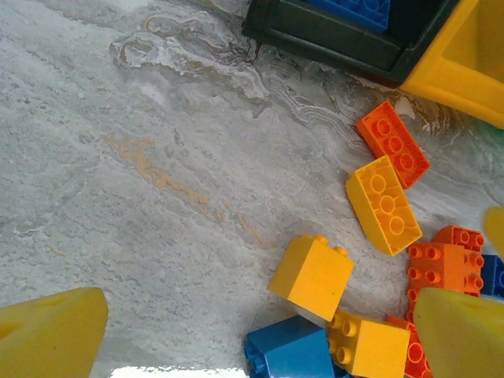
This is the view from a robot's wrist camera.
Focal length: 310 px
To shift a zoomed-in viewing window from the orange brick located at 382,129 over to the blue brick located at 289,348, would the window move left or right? left
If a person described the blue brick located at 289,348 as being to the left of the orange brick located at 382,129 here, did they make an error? no
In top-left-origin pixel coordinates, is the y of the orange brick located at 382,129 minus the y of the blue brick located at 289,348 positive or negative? negative
